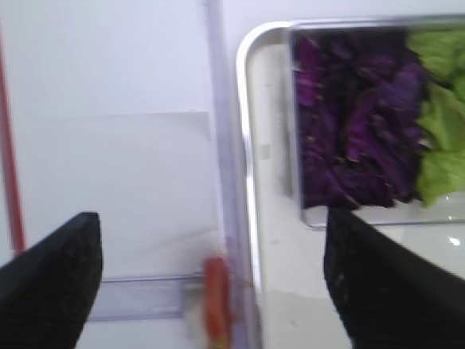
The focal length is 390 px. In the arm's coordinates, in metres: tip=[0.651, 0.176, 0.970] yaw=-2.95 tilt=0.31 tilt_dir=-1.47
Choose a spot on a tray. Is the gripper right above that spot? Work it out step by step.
Tray: at (446, 210)
Going straight down, the gripper lands at: (203, 169)
Gap right in the image ~ 0.190 m
Gap up in the image ~ -0.034 m
Image right, in the arm's axes = (cos(yaw), sin(yaw)) = (cos(-2.95), sin(-2.95)) = (-0.982, -0.190)
Image up, in the arm's axes = (-sin(yaw), cos(yaw)) = (0.190, -0.982)
Move = gap right * image right + gap up * image up = 0.190 * (-0.982, -0.190) + (-0.034) * (0.190, -0.982) = (-0.193, -0.003) m
Target = tip + move = (0.651, 0.176) + (-0.193, -0.003) = (0.458, 0.173) m
Length of the move = sqrt((-0.193)**2 + (-0.003)**2) = 0.193 m
Lined up (within 0.02 m)? 0.193 >= 0.02, so no
